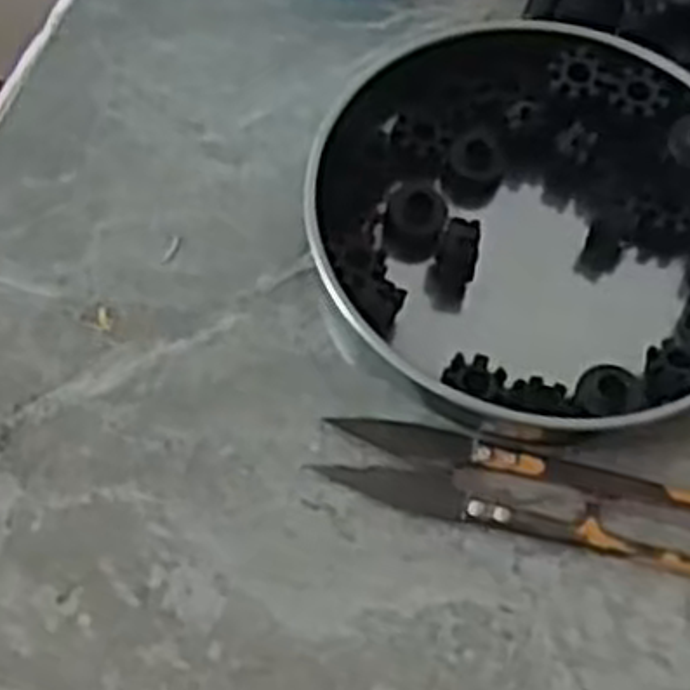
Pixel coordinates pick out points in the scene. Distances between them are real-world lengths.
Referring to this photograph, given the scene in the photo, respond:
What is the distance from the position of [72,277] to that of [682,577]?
0.195 metres

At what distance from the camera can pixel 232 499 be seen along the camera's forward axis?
356 mm

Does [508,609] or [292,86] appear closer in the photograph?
[508,609]

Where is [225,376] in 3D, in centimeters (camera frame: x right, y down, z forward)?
(-3.5, 0.9, 37.2)

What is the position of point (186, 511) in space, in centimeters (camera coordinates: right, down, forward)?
(-4.3, 4.6, 35.4)

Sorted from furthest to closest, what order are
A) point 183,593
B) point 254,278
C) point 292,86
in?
1. point 292,86
2. point 254,278
3. point 183,593

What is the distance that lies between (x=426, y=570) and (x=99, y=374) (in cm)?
10.8

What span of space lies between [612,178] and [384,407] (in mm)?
105

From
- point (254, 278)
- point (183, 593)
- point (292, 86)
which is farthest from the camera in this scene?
point (292, 86)

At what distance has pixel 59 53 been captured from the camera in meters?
0.430

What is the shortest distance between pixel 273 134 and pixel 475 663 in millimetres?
180

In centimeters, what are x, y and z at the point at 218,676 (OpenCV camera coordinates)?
(-3.3, 8.4, 33.3)

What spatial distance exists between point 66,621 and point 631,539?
0.151 m

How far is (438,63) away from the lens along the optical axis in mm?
418

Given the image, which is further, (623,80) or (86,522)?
(623,80)

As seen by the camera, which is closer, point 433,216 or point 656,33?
point 433,216

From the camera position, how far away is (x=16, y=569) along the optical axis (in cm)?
34.2

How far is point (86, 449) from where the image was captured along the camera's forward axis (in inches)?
14.18

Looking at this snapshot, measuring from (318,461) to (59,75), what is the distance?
0.164 meters

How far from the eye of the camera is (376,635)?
1.119 ft

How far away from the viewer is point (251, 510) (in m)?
0.355

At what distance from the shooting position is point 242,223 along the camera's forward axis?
39.9cm

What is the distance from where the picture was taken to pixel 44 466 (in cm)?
35.6
